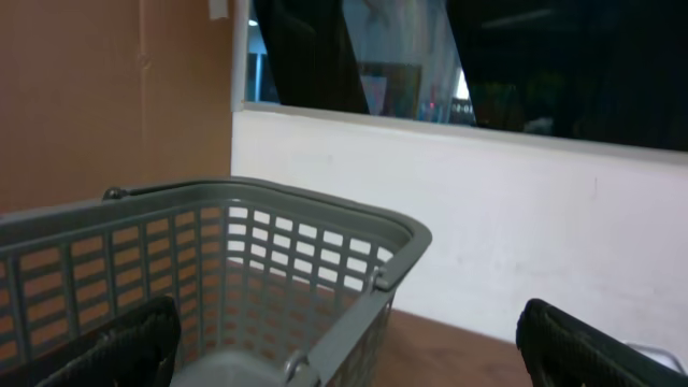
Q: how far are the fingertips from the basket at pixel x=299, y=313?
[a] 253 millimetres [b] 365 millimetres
[b] 365 millimetres
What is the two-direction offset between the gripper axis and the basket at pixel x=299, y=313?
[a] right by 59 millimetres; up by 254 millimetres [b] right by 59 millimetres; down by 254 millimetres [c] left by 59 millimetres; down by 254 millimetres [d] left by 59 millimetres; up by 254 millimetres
[c] left by 59 millimetres; down by 254 millimetres
